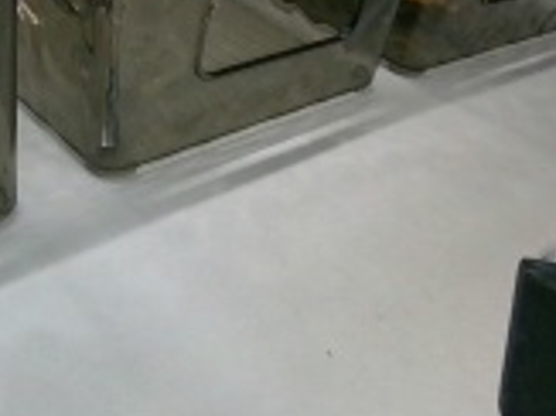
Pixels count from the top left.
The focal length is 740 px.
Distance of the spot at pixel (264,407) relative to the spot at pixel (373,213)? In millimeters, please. I'd say 100 mm.
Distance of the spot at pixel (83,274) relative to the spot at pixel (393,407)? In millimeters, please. I'd say 96 mm.
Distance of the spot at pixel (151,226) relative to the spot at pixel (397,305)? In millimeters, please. I'd say 81 mm.
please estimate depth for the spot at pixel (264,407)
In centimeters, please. 19.2 cm or so.
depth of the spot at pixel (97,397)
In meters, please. About 0.182 m from the camera.
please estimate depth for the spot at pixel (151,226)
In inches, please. It's 9.4 in away.
